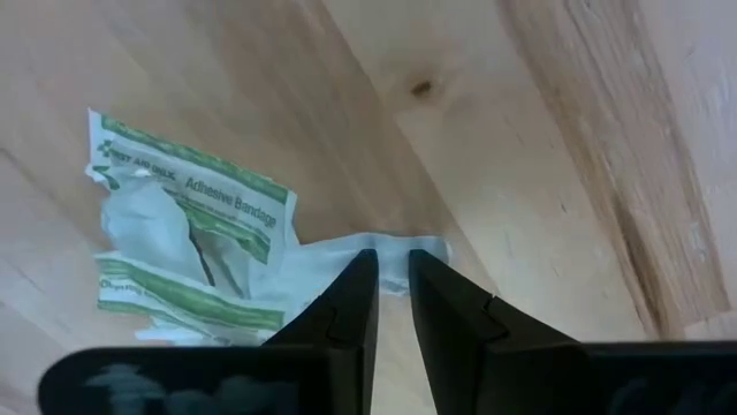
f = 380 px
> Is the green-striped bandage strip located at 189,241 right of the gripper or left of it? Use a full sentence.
For alignment with the green-striped bandage strip located at 189,241, the direction of travel is left.
